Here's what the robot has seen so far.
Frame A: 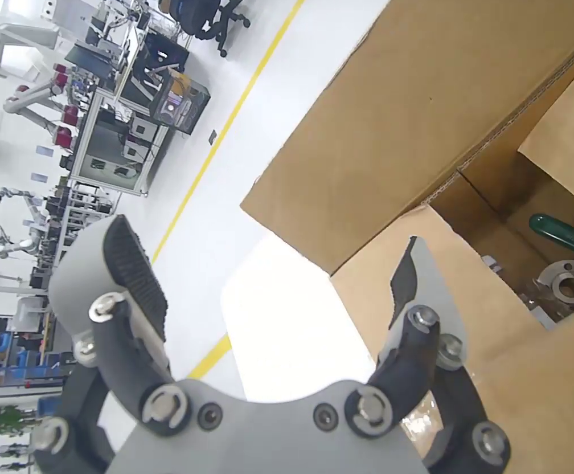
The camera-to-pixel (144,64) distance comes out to 2.75 m.
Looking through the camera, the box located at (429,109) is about 0.22 m away.
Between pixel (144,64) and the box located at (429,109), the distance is 3.53 m.
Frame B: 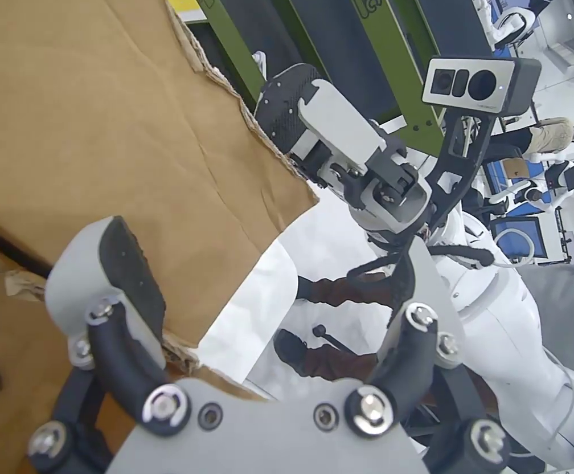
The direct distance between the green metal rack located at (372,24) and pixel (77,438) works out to 0.67 m.
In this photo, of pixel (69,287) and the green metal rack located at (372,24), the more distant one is the green metal rack located at (372,24).
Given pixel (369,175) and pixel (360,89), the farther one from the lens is pixel (360,89).
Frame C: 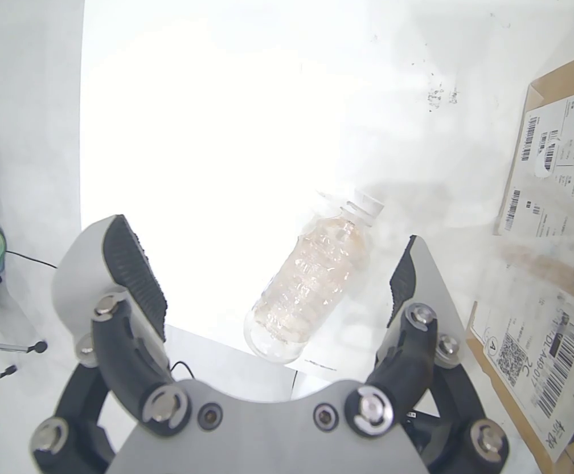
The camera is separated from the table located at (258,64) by 0.26 m.
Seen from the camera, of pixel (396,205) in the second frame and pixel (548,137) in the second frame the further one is pixel (548,137) in the second frame.
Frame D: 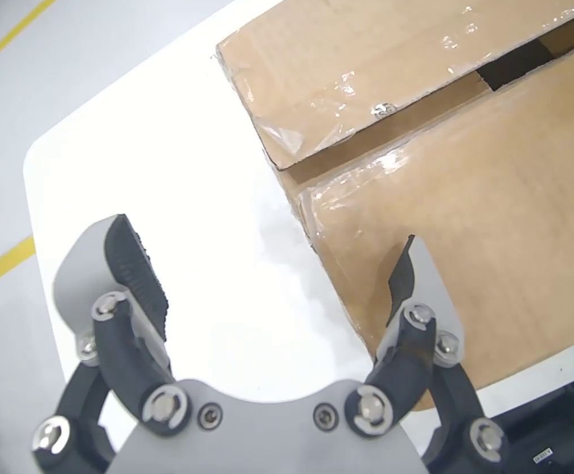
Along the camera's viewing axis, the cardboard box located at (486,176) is 0.12 m out.
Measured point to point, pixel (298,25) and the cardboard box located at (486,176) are 0.14 m apart.
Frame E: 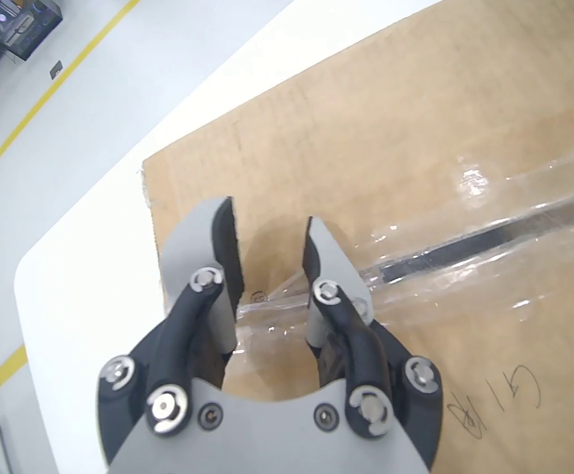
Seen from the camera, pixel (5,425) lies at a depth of 1.24 m.
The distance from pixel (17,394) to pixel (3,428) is 0.22 m.
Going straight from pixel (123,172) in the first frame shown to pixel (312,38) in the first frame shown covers 2.70 m.
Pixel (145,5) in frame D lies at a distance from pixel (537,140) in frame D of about 1.75 m.
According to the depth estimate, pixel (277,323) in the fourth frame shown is 0.31 m from the camera.
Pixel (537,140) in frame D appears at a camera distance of 0.12 m.
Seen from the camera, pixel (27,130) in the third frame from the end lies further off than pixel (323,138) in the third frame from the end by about 0.85 m.
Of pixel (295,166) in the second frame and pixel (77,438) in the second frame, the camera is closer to pixel (77,438) in the second frame.
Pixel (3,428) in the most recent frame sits 1.24 m from the camera.
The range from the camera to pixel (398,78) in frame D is 0.13 m.
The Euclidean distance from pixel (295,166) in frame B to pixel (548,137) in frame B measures 3.70 m.
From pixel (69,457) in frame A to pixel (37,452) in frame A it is 0.01 m.
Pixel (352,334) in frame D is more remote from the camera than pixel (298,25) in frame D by 0.13 m.
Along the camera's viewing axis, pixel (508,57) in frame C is 0.21 m out.
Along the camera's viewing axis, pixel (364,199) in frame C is 0.27 m out.
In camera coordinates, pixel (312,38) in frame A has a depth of 1.61 m.
